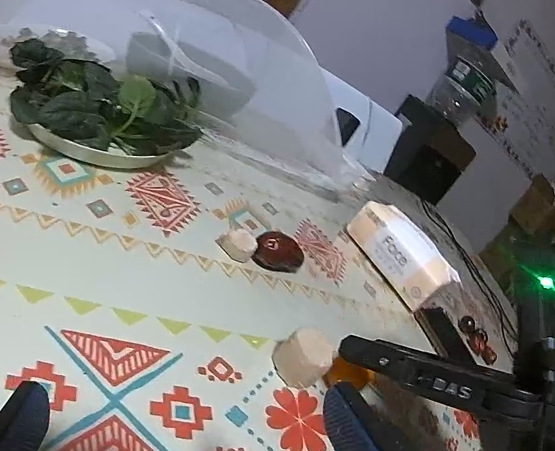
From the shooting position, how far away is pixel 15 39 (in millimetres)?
403

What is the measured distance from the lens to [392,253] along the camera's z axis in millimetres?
459

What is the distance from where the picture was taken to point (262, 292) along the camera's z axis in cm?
31.6

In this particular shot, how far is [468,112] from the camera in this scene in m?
1.649

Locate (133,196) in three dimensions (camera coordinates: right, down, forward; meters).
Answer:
(-0.121, -0.027, 0.319)

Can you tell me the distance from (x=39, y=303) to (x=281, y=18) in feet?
1.640

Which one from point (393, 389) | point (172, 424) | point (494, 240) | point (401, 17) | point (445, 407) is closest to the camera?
point (172, 424)

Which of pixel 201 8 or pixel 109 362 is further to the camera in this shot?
pixel 201 8

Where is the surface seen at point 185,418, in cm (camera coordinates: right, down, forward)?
(-4.7, 10.5, 19.2)

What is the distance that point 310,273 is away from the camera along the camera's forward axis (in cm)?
38.4

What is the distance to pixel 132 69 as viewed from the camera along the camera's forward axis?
43.8cm

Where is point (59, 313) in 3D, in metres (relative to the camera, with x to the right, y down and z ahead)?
(-0.122, 0.049, 0.194)

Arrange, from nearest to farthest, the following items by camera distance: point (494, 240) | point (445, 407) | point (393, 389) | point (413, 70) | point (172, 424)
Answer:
point (172, 424), point (393, 389), point (445, 407), point (413, 70), point (494, 240)

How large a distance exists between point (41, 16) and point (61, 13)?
0.094ft

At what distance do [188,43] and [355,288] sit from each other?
40.4 centimetres

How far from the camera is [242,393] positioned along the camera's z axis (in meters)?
0.227

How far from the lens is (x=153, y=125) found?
33.9 centimetres

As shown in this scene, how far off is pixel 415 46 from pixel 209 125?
1461 mm

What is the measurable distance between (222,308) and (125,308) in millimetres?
74

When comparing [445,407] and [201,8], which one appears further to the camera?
[201,8]

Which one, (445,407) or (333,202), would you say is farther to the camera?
(333,202)

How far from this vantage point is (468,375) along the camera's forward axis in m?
0.179

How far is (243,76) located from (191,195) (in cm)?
24.6
